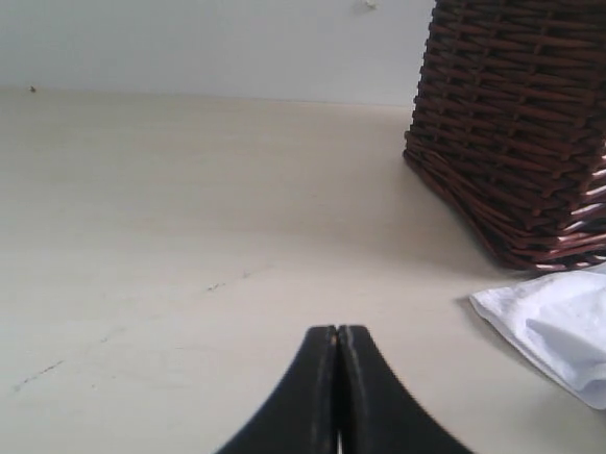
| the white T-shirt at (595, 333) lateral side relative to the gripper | right |
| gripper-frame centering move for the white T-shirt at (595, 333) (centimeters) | right: 18.4, down: 12.7 |
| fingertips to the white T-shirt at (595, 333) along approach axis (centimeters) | 21.6 |
